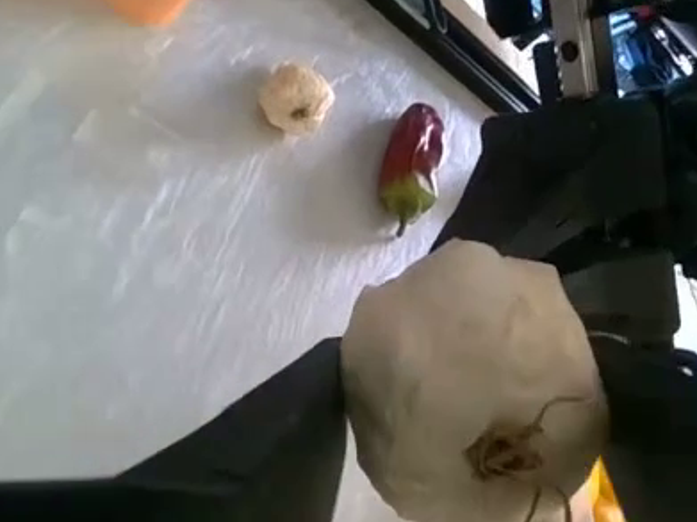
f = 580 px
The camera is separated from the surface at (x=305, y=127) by 0.364 m.
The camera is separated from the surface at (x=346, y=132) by 0.419 m.
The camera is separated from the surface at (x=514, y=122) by 0.176 m.
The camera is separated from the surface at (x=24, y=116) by 0.275 m.
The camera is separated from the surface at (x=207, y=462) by 0.063 m.
